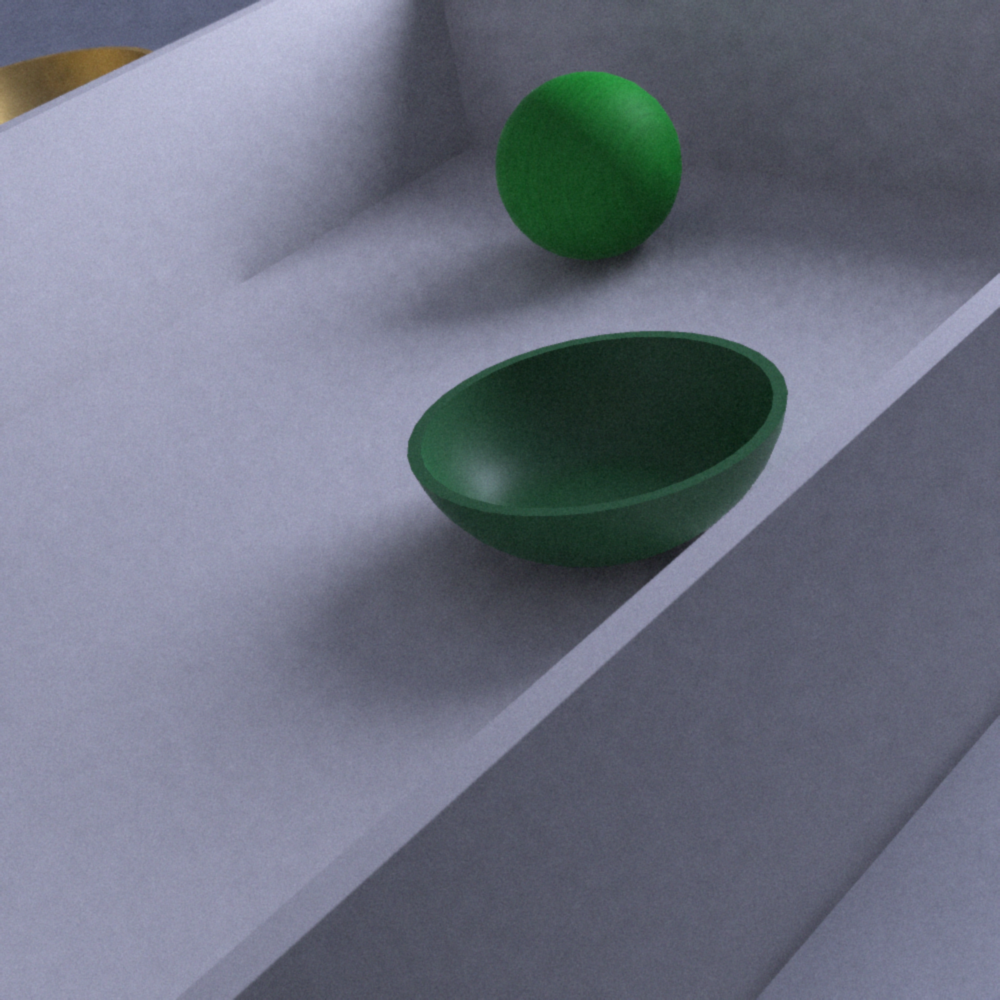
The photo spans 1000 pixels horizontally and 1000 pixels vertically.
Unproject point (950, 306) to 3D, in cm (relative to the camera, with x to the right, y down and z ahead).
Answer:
(11.0, -4.7, 50.6)

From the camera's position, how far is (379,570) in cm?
44.6

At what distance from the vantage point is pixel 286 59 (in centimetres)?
60.6

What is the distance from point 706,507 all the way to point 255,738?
0.099 m

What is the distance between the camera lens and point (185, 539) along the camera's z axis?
475 mm

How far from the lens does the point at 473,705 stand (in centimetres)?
39.4

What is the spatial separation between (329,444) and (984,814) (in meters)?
0.212

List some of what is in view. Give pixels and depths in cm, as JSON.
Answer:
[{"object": "ball", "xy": [588, 165], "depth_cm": 54.0}]

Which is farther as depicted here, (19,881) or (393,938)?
(19,881)

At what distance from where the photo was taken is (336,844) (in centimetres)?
36.5

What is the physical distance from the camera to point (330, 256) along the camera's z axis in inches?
24.15

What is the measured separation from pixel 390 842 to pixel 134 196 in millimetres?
361

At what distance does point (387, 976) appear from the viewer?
24.5 centimetres

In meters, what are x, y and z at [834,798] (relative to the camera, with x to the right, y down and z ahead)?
(0.052, 0.047, 0.324)

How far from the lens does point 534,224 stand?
554mm

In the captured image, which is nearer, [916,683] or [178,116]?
[916,683]

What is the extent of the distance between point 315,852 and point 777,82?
0.308 meters

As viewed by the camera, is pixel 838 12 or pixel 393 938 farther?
pixel 838 12
